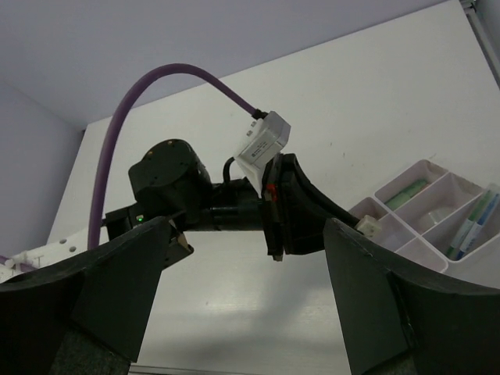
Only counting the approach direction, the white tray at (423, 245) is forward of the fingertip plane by 10 cm.
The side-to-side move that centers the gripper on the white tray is 20 cm to the right.
